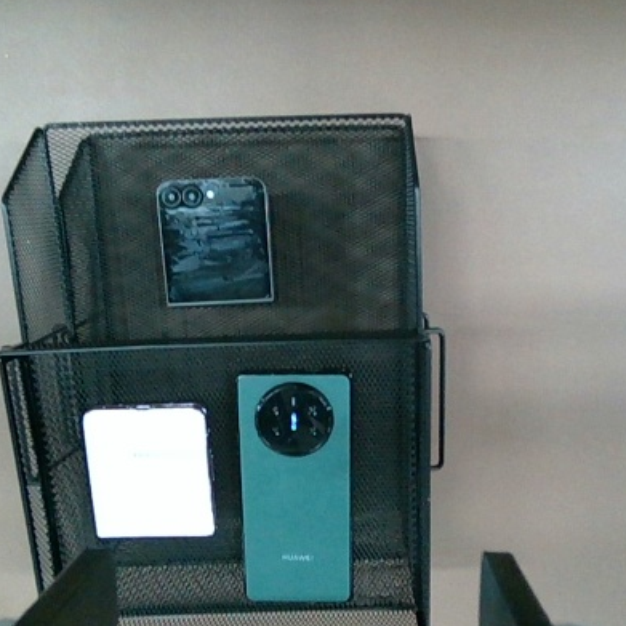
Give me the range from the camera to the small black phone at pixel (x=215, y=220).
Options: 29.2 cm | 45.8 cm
45.8 cm
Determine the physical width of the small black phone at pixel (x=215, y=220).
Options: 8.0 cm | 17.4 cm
8.0 cm
